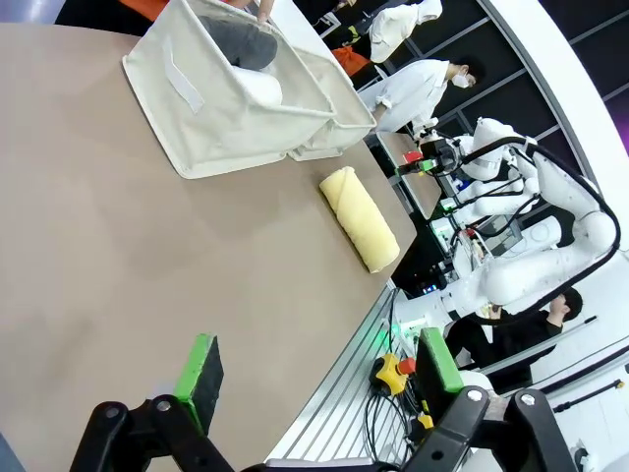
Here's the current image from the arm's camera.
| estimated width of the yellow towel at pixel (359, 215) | 8 cm |
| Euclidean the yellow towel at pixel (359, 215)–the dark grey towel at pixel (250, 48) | 37 cm |
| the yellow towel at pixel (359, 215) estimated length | 21 cm |
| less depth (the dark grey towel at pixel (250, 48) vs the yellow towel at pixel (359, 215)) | the dark grey towel |
